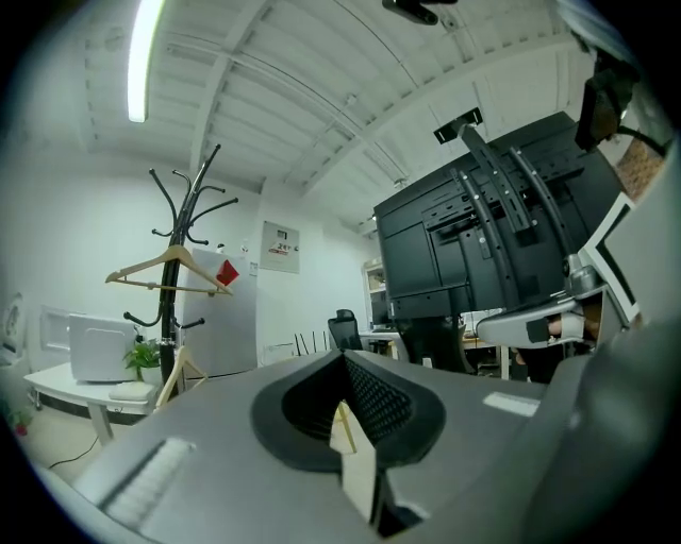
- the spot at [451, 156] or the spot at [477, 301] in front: spot at [477, 301]
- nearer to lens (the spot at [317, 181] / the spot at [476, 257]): spot at [476, 257]
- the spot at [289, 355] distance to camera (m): 1.50
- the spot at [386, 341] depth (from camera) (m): 1.94
